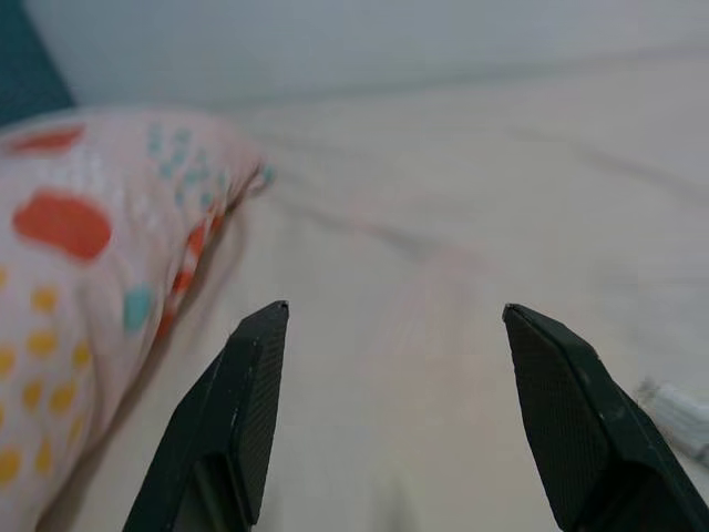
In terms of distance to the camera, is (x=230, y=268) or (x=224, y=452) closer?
(x=224, y=452)

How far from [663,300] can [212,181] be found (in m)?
0.388

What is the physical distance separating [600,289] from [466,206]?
0.161 meters

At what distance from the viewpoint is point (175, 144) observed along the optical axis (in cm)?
41.3

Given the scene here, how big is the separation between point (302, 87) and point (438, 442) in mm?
749

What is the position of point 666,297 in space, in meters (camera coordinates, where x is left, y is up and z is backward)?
(-0.220, -0.027, -0.321)

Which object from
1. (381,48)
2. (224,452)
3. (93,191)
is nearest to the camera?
(224,452)

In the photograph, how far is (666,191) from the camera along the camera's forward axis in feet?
1.417

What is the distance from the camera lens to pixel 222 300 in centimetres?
39.5

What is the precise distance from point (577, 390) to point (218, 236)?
17.69 inches

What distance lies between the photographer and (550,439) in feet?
0.278

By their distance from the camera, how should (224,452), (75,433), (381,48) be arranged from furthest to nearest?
(381,48) > (75,433) > (224,452)

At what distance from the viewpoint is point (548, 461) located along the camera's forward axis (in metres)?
0.085

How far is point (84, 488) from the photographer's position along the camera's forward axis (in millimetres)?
260

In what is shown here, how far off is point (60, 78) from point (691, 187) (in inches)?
39.76

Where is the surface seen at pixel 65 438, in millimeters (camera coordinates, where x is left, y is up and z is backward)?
(151, -92, -233)

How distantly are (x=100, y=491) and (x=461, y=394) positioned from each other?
22.0cm

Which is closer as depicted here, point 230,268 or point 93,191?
point 93,191

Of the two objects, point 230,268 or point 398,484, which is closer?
point 398,484

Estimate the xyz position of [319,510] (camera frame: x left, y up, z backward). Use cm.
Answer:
(2.0, -13.2, -23.8)

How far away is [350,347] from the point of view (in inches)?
12.89

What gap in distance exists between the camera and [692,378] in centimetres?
26.5

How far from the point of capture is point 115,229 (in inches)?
11.98
